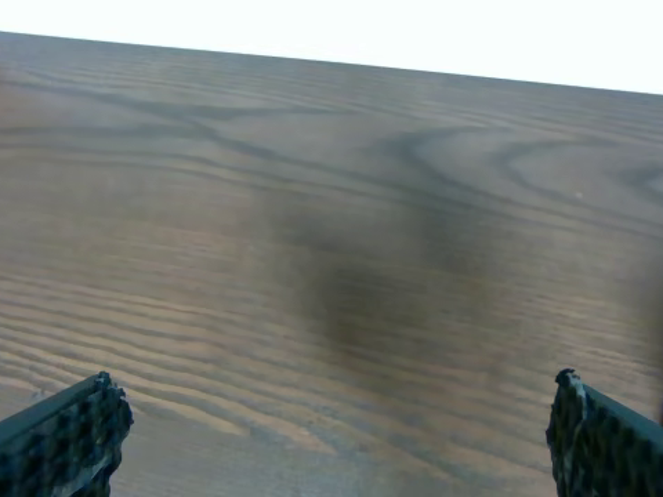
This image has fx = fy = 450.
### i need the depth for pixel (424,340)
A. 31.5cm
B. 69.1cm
A. 31.5cm

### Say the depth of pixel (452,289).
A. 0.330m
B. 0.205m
A. 0.330m

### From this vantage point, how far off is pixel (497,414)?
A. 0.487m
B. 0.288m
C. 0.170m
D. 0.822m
B. 0.288m

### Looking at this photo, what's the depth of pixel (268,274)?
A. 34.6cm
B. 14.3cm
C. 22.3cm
A. 34.6cm

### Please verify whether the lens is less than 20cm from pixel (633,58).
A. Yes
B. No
B. No

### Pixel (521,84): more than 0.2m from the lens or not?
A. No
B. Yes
B. Yes

